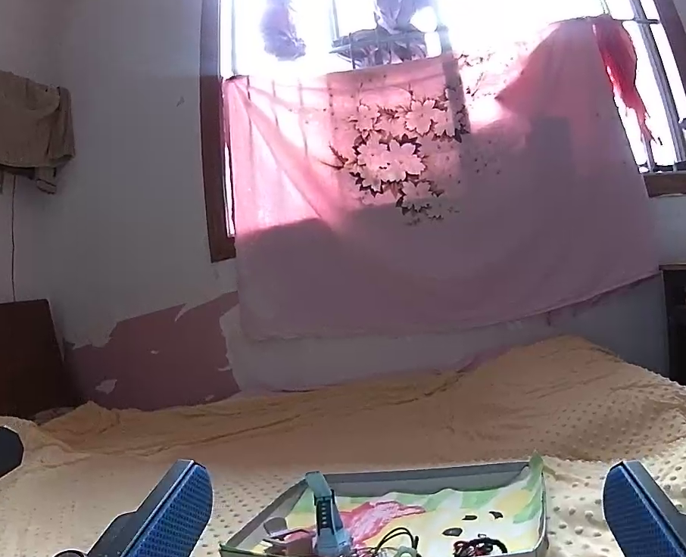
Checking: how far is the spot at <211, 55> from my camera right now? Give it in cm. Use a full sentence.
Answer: The depth of the spot at <211, 55> is 161.5 centimetres.
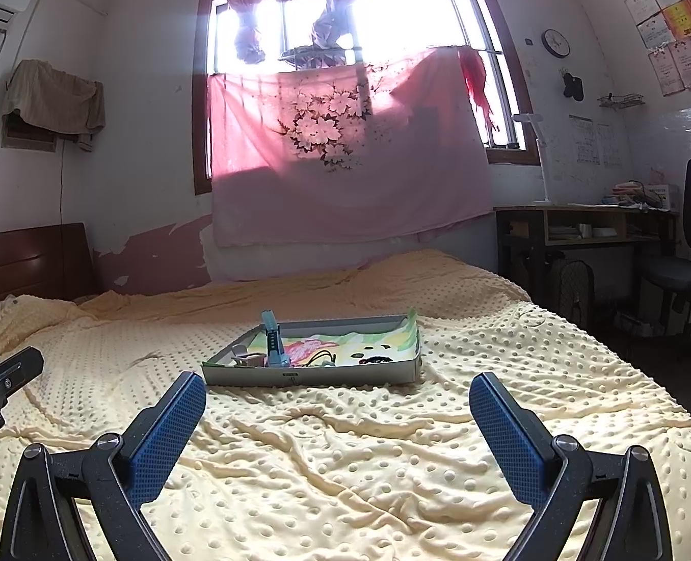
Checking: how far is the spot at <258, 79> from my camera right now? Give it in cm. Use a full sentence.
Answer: The depth of the spot at <258, 79> is 133.6 centimetres.
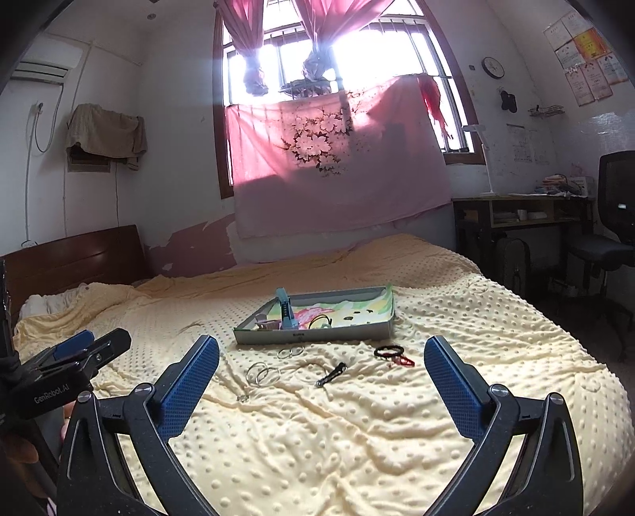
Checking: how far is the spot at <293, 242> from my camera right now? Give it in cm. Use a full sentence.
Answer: The depth of the spot at <293, 242> is 150.0 centimetres.
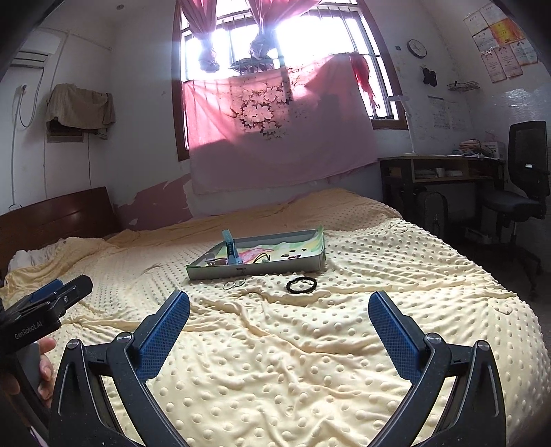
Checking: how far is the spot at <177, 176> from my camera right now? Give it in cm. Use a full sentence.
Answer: The depth of the spot at <177, 176> is 148.3 centimetres.
